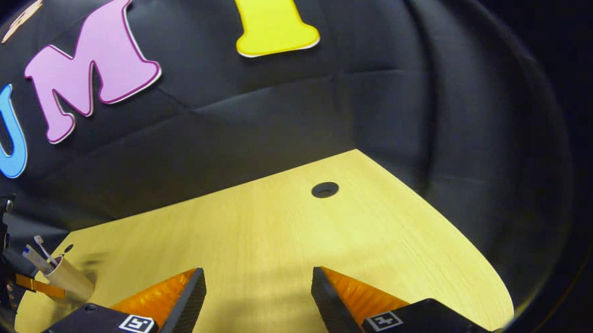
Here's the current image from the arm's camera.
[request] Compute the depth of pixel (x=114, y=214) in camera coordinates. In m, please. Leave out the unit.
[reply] 0.46
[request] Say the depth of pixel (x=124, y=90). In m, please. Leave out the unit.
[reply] 0.30
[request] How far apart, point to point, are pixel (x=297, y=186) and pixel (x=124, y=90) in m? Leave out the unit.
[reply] 0.42
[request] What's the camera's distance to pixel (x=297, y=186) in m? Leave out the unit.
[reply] 0.43
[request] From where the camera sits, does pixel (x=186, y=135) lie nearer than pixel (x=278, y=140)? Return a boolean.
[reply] True
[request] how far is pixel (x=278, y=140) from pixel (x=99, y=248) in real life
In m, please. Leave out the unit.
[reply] 0.57
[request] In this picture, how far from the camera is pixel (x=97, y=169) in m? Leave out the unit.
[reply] 0.36
